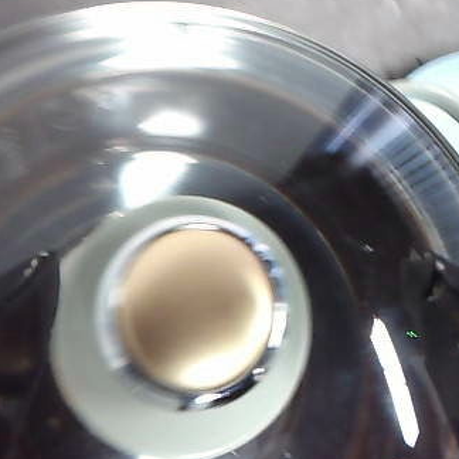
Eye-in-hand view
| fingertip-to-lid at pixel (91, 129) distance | 15.0 cm. |
